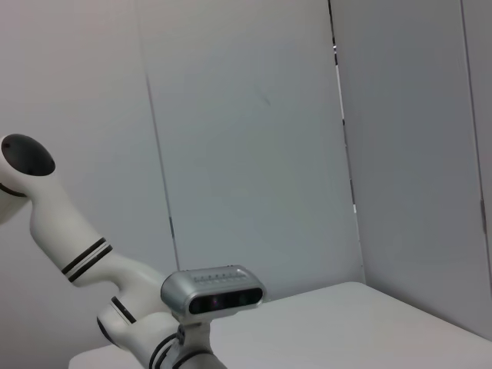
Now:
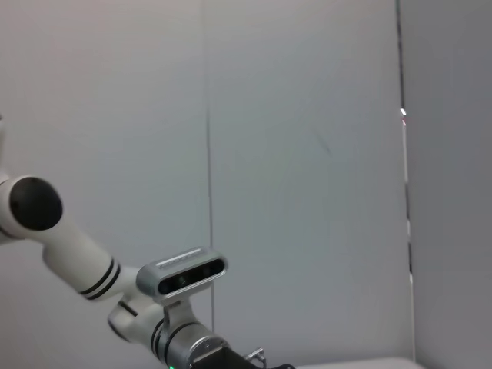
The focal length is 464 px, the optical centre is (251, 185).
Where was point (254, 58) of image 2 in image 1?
[185, 16]
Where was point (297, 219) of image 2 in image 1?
[246, 170]
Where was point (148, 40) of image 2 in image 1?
[74, 9]
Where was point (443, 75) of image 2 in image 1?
[366, 18]
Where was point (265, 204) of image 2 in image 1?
[214, 160]
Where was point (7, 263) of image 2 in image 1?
out of view
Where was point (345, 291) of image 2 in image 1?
[297, 230]
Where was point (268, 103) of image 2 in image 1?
[205, 61]
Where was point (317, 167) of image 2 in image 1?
[260, 119]
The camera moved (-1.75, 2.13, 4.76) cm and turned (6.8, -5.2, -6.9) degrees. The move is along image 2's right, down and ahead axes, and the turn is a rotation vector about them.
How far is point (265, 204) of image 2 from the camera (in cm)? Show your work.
Match in image 1: (214, 160)
Lens distortion: small
Corrected for the turn = (214, 160) rotated by (-6.8, 5.2, 6.9) degrees = (256, 213)
Parallax in x = 256 − 265 = -9 px, too small to triangulate
Depth ≈ 92.0 cm
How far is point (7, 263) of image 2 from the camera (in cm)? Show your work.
Match in image 1: out of view, so can't triangulate
Depth ≈ 79.3 cm
